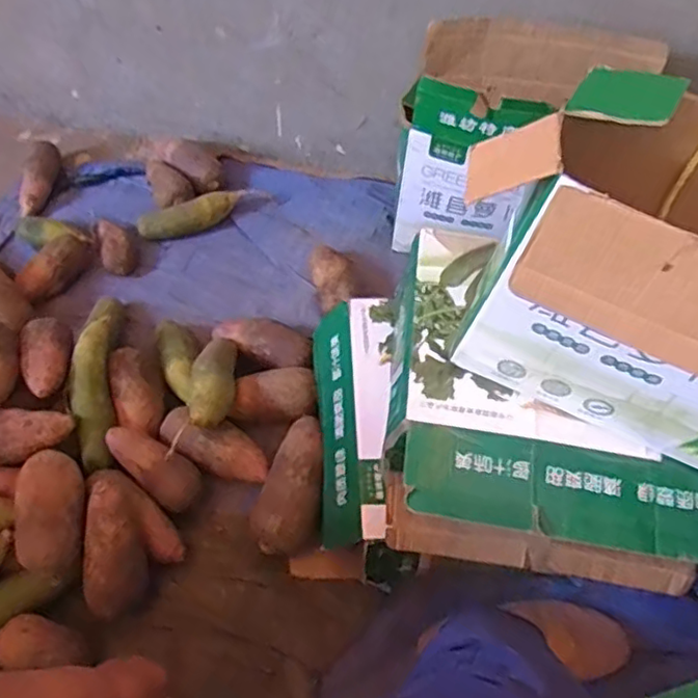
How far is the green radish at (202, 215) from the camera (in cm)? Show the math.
Opposite edges: (140, 236), (268, 194)
Actual span ≈ 25.8 cm
Apparent span = √((268 − 140)² + (236 − 194)²) = 135 px
Focal length ≈ 640 px
Distance from the camera = focal length × actual span ÷ apparent span = 640 × 25.8 ÷ 135 = 122.3 cm
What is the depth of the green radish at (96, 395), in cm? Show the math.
Opposite edges: (104, 297), (89, 473)
Actual span ≈ 25.9 cm
Apparent span = √((104 − 89)² + (473 − 297)²) = 177 px
Distance from the camera = focal length × actual span ÷ apparent span = 640 × 25.9 ÷ 177 = 93.6 cm
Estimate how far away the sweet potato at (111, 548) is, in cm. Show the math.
Opposite edges: (109, 476), (109, 620)
Actual span ≈ 17.5 cm
Apparent span = 620 − 476 = 144 px
Distance from the camera = focal length × actual span ÷ apparent span = 640 × 17.5 ÷ 144 = 77.8 cm
